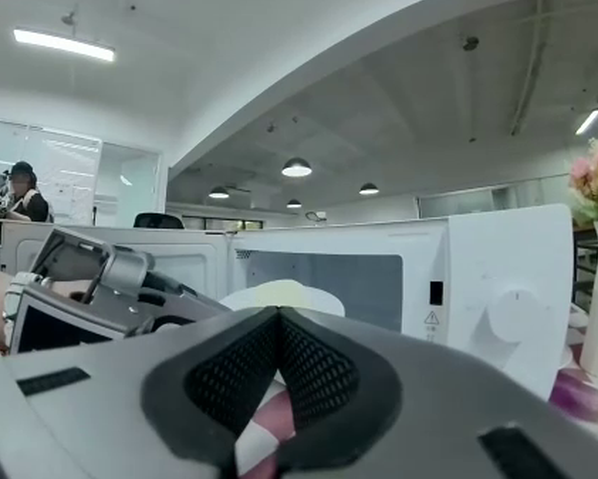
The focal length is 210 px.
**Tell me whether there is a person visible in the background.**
Yes, a person in dark clothing and a dark cap is at the left.

**Is it the point at (463, 101) or the microwave @ (409, 273) that's farther from the camera?**
The point at (463, 101) lies farther out.

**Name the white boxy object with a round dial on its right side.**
It is a microwave.

**If I'm looking through this camera, how far away is the point at (274, 61)?**
The point at (274, 61) sits about 1.33 m away.

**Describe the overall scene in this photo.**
A gripper with black textured fingertips is in front of an open white microwave in a bright indoor room. Another gray mechanical device is on the left, pink flowers are at the right edge, and a person in dark clothing is in the background. Lights hang from the pale ceiling.

